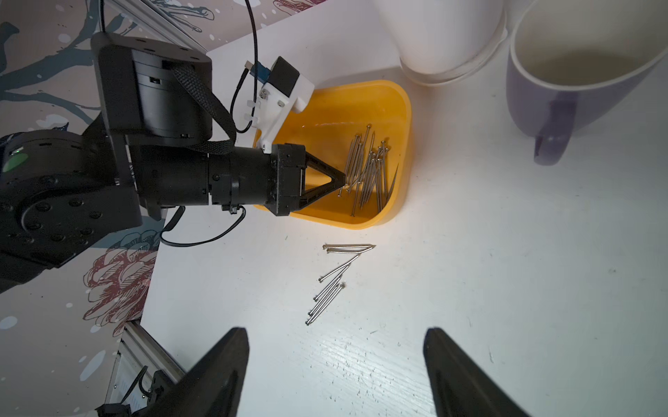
Please compare the point at (119, 335) and the storage box @ (407, 107) and say which is nearer to the camera.
storage box @ (407, 107)

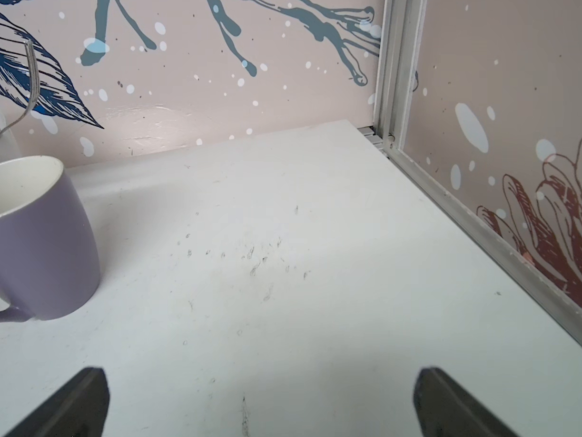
Please compare the mug @ (39, 259) and the fork @ (34, 81) and say which is nearer to the camera.
mug

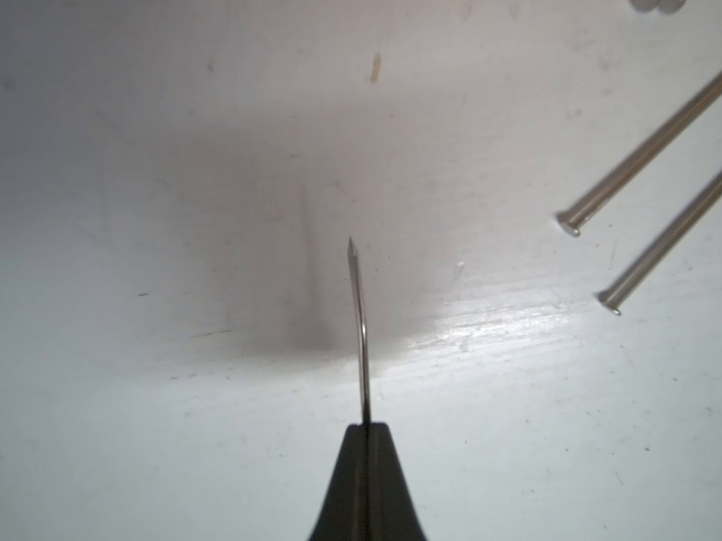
Please compare the point at (325, 34) and the point at (415, 438) and say which is nearer to the camera.
point at (325, 34)

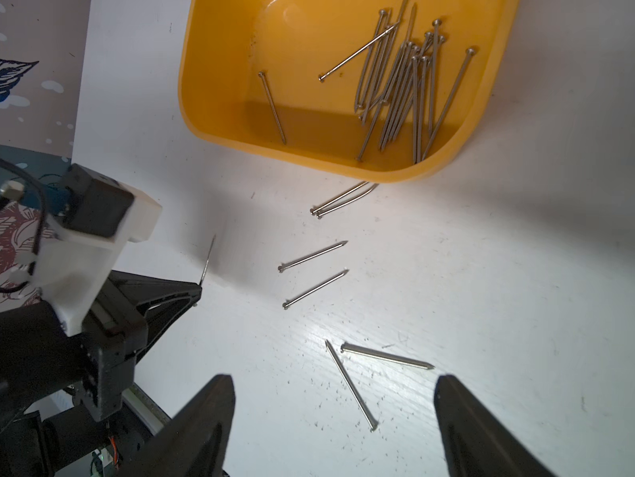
Please compare the storage box @ (216, 124) and the point at (218, 237) and say which is nearer to the camera.
storage box @ (216, 124)

